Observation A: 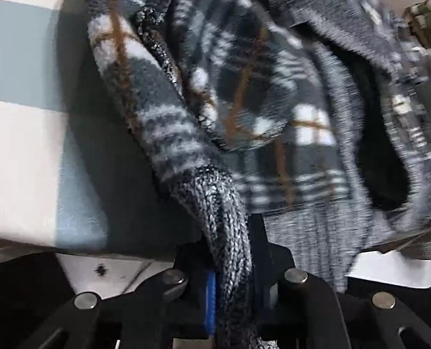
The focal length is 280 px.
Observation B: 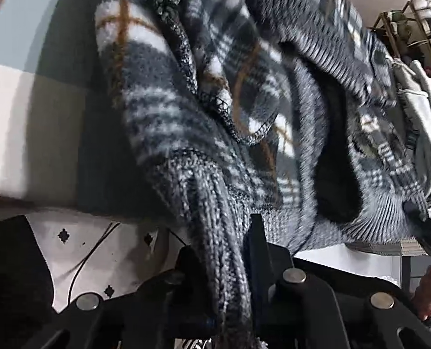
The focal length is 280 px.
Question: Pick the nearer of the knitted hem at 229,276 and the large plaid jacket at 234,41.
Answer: The nearer one is the knitted hem.

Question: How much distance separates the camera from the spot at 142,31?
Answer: 10.8 centimeters.

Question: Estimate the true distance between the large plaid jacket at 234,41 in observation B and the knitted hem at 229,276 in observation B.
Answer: Somewhere around 13.5 centimeters.

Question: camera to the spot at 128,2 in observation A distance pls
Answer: Close to 11.6 centimeters.

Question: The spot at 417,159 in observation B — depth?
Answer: Its depth is about 41.3 centimeters.

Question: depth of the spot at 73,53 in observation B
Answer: Around 11.4 centimeters.

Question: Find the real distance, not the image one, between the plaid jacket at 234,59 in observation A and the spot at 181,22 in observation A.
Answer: roughly 3.5 centimeters

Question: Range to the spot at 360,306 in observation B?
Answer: 7.1 centimeters from the camera.

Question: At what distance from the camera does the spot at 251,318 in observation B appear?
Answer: Maybe 7.9 centimeters.

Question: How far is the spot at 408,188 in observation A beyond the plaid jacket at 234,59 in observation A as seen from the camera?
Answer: Roughly 3.2 centimeters.

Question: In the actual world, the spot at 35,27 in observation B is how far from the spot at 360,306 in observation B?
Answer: Approximately 16.9 centimeters.

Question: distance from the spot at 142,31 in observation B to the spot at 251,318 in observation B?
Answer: Just about 11.7 centimeters.

